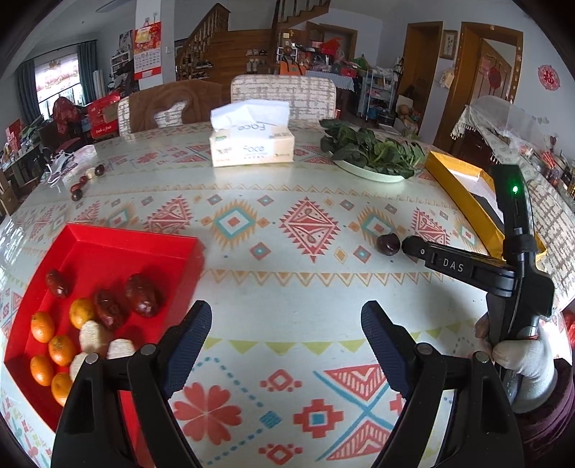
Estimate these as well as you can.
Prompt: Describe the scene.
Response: A table with a colourful patterned cloth stands in a home-like room, with wooden stairs and a mirror further back. On it are a container of round orange and brown items, a box of tissues and a plate of leafy greens. Black gripper fingers show at the bottom, and a gloved hand holds a black device at the right.

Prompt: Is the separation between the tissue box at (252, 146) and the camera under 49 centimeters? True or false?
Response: True

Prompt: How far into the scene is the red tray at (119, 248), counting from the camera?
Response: 21.5 centimeters

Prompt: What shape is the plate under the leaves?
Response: The plate looks round or oval.

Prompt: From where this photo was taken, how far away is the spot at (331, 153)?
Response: 37.2 centimeters

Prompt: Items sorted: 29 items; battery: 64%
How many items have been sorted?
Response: 29 items.

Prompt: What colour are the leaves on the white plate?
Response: Dark green.

